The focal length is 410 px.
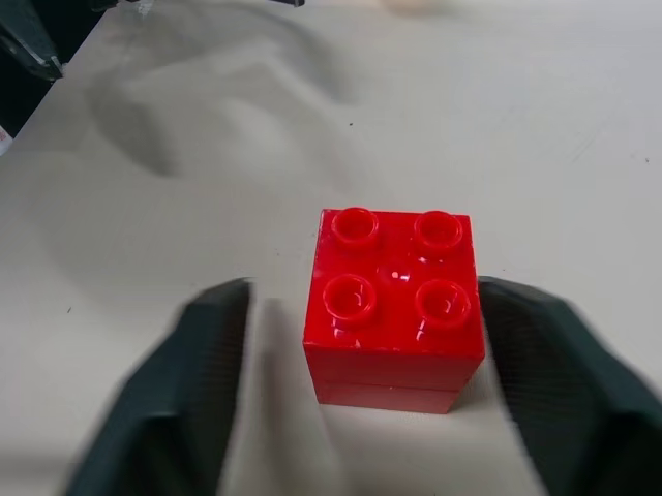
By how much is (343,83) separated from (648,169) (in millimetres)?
120

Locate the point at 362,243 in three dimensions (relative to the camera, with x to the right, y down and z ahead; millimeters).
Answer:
(8, -1, 85)

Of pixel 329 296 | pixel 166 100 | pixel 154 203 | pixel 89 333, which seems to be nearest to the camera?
pixel 329 296

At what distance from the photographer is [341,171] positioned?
5.78 inches

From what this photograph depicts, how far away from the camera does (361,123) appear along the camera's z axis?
0.531ft

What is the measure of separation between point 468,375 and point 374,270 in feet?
0.092

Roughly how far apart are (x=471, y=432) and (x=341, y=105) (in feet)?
0.423

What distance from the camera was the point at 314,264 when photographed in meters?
0.088

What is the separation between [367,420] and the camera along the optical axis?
9.9 centimetres

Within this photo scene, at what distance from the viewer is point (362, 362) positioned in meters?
0.081

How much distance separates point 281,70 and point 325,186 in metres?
0.076

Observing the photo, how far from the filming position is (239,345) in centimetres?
9.3

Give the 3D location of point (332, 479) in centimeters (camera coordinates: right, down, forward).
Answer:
(0.2, 5.2, 9.1)

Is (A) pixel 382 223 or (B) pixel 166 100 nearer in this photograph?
(A) pixel 382 223

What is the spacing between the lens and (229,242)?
12.9 centimetres

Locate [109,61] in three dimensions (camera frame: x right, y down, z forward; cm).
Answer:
(-10.3, -8.9, 19.5)

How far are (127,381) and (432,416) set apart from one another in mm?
69

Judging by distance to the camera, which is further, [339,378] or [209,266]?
[209,266]

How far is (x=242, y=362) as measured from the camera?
0.095 metres

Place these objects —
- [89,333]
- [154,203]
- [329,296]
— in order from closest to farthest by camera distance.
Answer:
[329,296] → [89,333] → [154,203]

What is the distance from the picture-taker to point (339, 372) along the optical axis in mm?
86

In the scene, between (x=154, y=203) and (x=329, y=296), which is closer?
(x=329, y=296)

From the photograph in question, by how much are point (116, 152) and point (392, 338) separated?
13.4 centimetres
